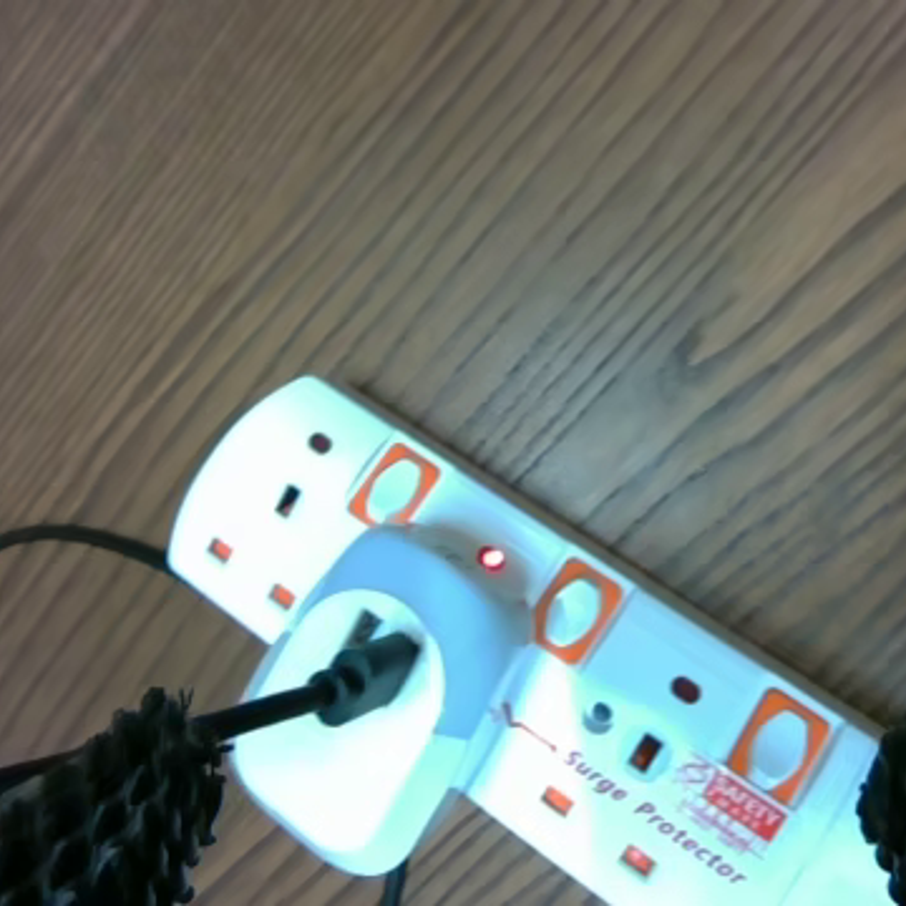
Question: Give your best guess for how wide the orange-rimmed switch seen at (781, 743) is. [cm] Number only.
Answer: 1.6

